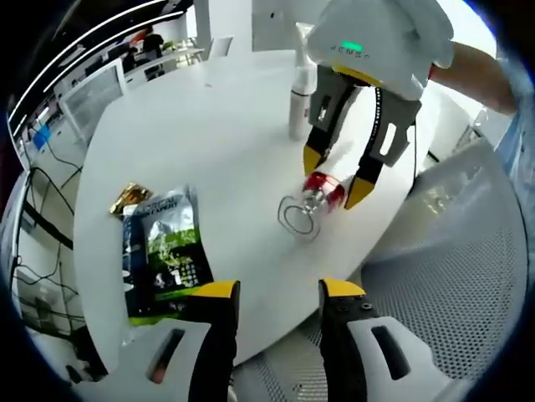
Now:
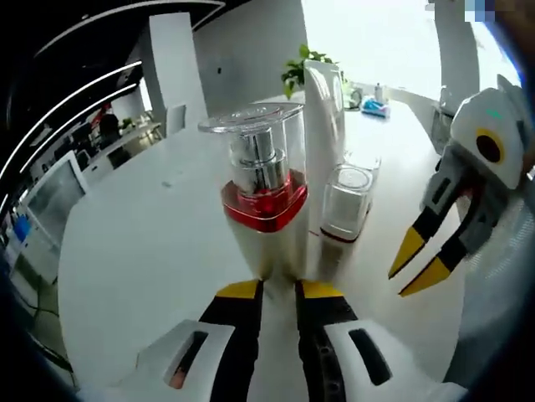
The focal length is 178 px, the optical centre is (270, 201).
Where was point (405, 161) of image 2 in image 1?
hidden
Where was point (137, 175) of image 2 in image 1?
[182, 79]
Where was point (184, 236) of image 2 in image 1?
[216, 107]
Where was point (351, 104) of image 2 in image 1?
hidden
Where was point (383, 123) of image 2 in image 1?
hidden
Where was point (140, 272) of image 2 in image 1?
[178, 122]
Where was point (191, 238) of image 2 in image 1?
[221, 108]
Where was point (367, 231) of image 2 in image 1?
hidden
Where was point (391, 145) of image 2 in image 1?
hidden
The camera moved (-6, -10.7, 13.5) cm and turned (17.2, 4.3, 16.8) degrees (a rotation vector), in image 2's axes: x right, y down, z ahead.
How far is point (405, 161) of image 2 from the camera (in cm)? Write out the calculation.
Match in image 1: hidden, so can't triangulate
Estimated depth ≈ 32.6 cm
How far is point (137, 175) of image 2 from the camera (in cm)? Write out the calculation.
Match in image 1: (182, 79)
Lens distortion: too large to triangulate
Estimated depth ≈ 47.2 cm
